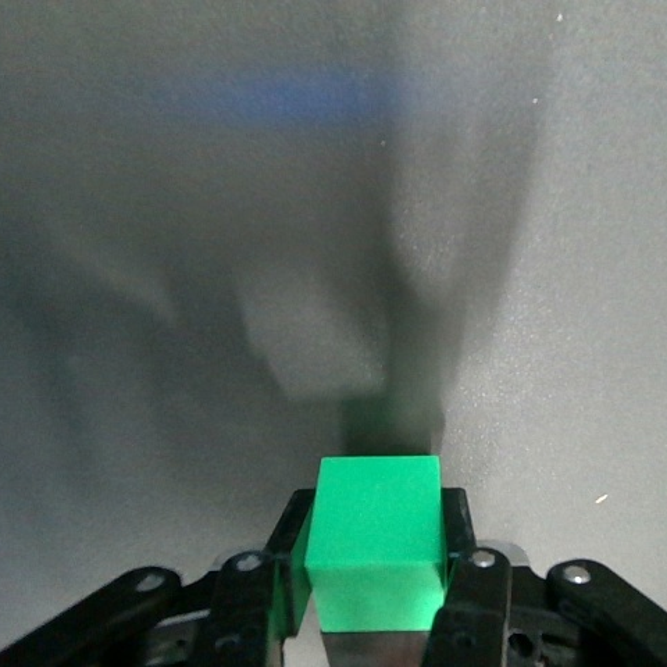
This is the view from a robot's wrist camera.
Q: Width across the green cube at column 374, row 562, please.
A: 3.2 centimeters
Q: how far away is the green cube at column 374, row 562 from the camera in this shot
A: 12.2 centimeters
